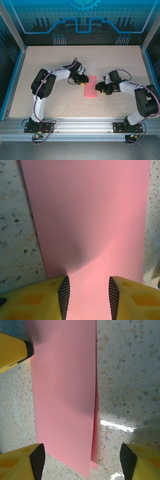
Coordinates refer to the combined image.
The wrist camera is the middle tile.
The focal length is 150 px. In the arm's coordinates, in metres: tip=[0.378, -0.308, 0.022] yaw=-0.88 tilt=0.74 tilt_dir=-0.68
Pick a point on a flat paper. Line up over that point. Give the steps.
Flat paper: at (86, 205)
Going straight down, the gripper lands at: (79, 275)
Offset right in the image: about 0.006 m
Offset up in the image: about 0.047 m
Image right, in the arm's axes = (cos(yaw), sin(yaw)) = (cos(-0.88), sin(-0.88)) = (0.637, -0.771)
Image up, in the arm's axes = (-sin(yaw), cos(yaw)) = (0.771, 0.637)
Move = offset right * image right + offset up * image up = 0.006 * (0.637, -0.771) + 0.047 * (0.771, 0.637) = (0.040, 0.025) m
Goal = tip + move = (0.378, -0.308) + (0.040, 0.025) = (0.418, -0.283) m
Distance to move = sqrt(0.040^2 + 0.025^2) = 0.047 m
Lined up before the move (within 0.02 m)? 0.047 >= 0.02, so no
